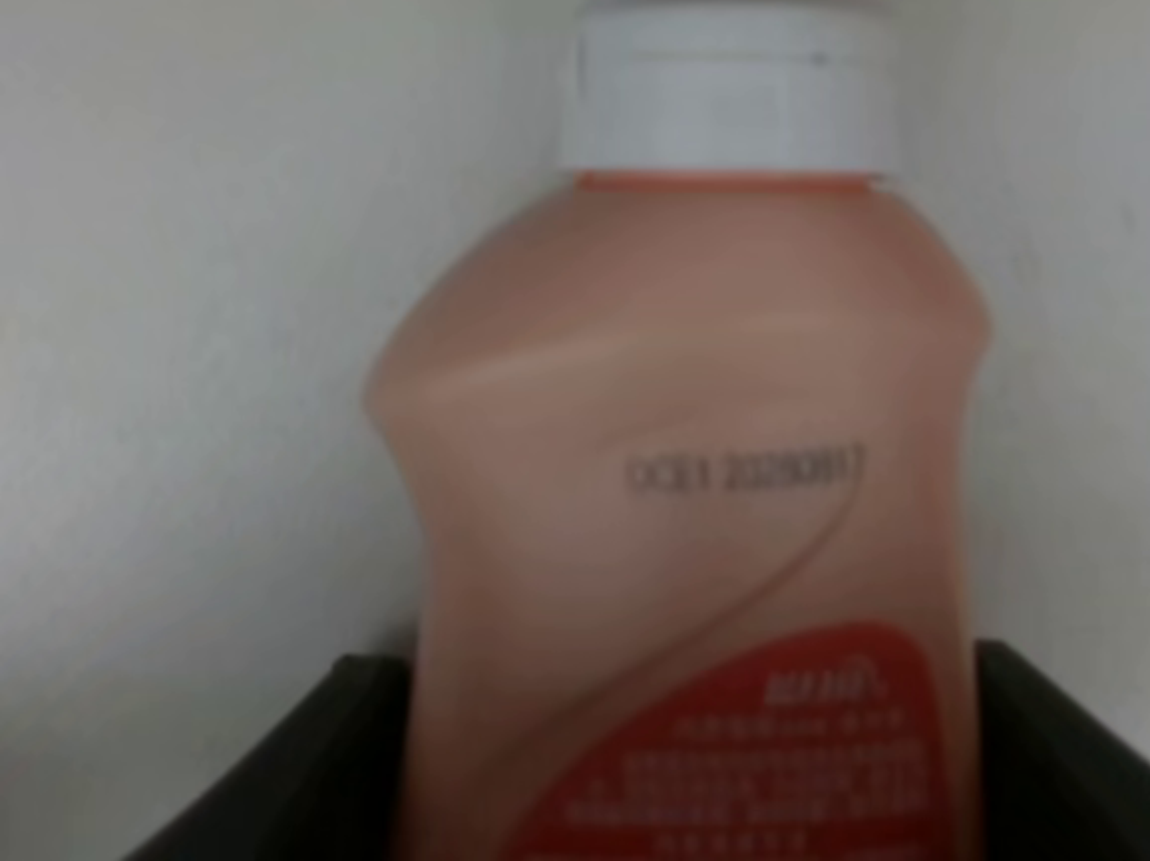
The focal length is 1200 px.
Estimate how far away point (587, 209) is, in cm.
8.8
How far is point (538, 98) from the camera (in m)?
0.109
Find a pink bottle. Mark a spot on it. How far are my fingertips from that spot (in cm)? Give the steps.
Where the fingertips would meet: at (679, 685), depth ≈ 12.4 cm
Pink bottle: at (685, 561), depth ≈ 8.5 cm
Ahead = object depth − fingertip depth = 8.5 − 12.4 = -3.9 cm
Right of the fingertips ≈ -0.1 cm
Down from the fingertips ≈ -1.8 cm
Distance = √(ahead² + right² + down²) = √((-3.9)² + (-0.1)² + (-1.8)²) = 4.3 cm
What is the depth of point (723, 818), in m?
0.088
